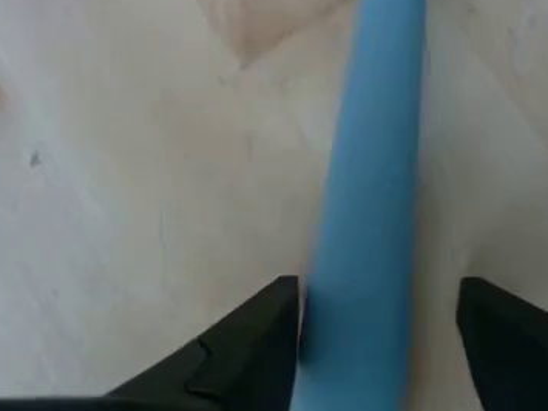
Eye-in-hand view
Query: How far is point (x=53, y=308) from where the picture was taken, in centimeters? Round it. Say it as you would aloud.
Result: Twelve centimetres.
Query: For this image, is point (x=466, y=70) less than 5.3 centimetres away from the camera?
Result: Nope.
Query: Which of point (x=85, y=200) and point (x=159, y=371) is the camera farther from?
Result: Point (x=85, y=200).
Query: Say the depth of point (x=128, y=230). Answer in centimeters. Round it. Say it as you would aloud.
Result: Eleven centimetres.
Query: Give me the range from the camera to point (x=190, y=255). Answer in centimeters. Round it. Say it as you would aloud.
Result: Eleven centimetres.
